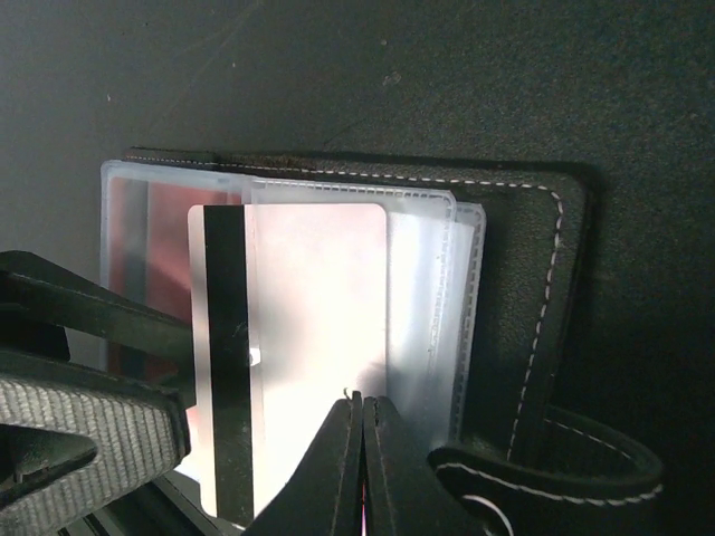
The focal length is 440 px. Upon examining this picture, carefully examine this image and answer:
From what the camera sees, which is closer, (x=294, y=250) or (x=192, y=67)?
(x=294, y=250)

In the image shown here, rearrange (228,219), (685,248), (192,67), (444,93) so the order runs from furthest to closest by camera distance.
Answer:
(192,67), (228,219), (444,93), (685,248)

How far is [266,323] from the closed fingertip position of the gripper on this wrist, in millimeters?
35

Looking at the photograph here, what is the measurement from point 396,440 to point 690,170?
2.40 inches

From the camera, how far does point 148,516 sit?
180mm

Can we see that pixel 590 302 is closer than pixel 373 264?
Yes

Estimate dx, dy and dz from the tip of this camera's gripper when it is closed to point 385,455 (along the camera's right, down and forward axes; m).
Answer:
(0.002, -0.004, -0.026)

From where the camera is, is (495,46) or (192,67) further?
(192,67)

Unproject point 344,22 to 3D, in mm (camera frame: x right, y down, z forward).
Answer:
(-2, -56, 98)

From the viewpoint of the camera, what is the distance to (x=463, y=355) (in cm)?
9.1

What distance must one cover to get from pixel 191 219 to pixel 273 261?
0.081ft

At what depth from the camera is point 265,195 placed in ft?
0.365

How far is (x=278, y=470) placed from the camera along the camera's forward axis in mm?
113

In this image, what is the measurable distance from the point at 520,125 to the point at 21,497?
11.4 centimetres

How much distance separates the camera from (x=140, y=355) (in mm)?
138

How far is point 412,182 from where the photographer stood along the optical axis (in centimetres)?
9.0

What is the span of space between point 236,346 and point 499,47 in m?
0.092

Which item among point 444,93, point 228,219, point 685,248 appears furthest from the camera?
point 228,219

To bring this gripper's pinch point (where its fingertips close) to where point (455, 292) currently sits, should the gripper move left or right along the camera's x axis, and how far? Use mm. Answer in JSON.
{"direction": "right", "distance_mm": 18}

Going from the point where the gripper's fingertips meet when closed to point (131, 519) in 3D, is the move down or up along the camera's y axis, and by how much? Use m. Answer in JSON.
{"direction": "down", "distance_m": 0.074}

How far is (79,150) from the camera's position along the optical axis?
18.8cm

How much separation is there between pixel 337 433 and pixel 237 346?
5.0 cm

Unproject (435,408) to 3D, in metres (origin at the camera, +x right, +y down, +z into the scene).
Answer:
(0.018, 0.030, 0.094)

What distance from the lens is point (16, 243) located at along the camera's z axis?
9.70 inches

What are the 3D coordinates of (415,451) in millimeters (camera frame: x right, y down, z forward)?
(10, 29, 69)

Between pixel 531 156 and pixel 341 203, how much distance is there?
0.041 m

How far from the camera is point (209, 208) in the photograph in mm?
110
